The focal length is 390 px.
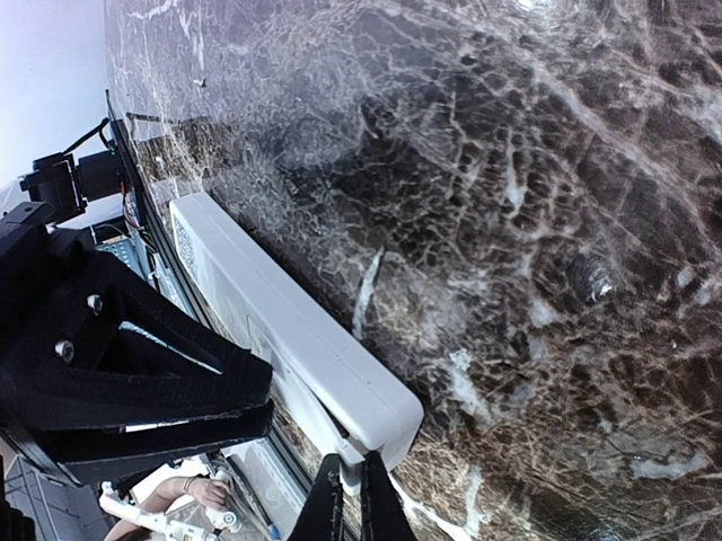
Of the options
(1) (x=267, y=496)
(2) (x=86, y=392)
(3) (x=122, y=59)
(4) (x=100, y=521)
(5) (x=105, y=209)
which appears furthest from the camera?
(4) (x=100, y=521)

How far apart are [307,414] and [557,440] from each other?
70mm

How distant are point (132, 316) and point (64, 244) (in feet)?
0.117

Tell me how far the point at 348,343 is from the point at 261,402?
0.113 feet

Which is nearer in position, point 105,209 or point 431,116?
point 431,116

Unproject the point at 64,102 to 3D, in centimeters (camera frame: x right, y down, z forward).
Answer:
(-48.5, -28.8, 48.8)

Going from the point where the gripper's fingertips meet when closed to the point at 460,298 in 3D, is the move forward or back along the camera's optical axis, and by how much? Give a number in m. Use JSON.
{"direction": "back", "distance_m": 0.018}

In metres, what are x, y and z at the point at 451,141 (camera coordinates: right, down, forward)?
(0.018, -0.023, 0.064)

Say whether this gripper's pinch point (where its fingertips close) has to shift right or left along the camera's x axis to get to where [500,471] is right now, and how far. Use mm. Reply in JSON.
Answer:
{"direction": "right", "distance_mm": 36}

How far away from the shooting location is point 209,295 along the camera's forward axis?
15.5 centimetres

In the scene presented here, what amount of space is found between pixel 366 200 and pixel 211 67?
102 millimetres

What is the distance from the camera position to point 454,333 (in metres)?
0.080

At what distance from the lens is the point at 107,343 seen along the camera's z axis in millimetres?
113

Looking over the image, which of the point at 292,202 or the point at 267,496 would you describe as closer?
the point at 292,202

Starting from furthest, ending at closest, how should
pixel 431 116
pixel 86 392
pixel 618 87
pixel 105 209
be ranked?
1. pixel 105 209
2. pixel 86 392
3. pixel 431 116
4. pixel 618 87

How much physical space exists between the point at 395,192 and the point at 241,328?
8.0cm

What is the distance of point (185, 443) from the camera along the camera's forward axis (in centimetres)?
10.6

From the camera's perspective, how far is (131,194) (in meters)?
0.413

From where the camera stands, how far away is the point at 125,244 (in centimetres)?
72.5

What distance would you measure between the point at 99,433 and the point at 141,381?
1.03 inches

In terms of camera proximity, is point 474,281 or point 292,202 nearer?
point 474,281

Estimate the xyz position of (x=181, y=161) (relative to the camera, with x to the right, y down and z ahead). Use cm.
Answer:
(-10.3, -6.7, 21.3)

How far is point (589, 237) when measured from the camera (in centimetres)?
5.0

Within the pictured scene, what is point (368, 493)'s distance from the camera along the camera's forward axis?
0.235ft

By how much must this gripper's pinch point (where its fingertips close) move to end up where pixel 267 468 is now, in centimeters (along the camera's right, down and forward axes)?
(-7.4, 12.4, 21.6)

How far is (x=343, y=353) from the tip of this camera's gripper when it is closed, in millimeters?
32

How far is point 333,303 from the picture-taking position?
0.118 m
